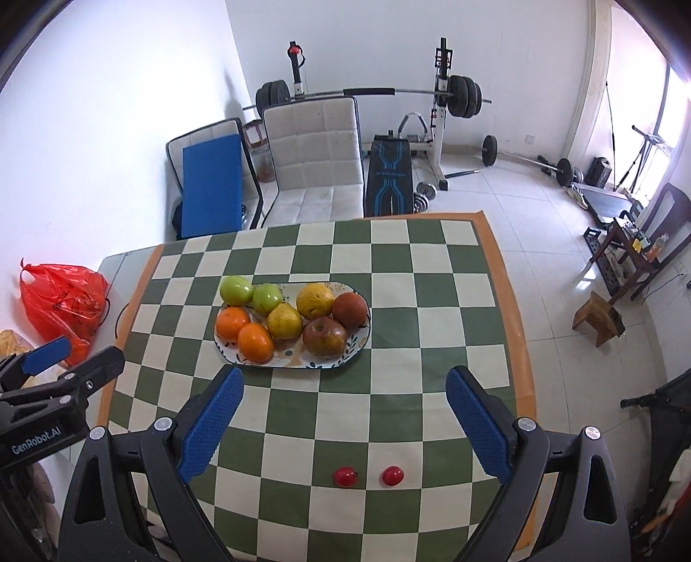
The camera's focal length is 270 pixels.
The extra depth of the white chair near (315,156) over the lemon-like fruit near (315,300) is 62.5 centimeters.
Out of the spot at (160,119) and the green-and-white checked cloth near (414,346), the one further from the camera is the spot at (160,119).
The photo places the yellow pear near (283,321) at a depth of 38.6 centimeters.
The green-and-white checked cloth near (414,346) lies at a distance from the yellow pear near (283,321) of about 20.7 centimeters.
Seen from the camera, of the spot at (534,316) and the oval patterned plate near (360,346) the further one is the spot at (534,316).
In the depth comparison of the spot at (171,250) and the spot at (450,480), the closer one is the spot at (450,480).
The direct distance between the spot at (171,250) and the spot at (534,316) works out to 157.4 centimeters.
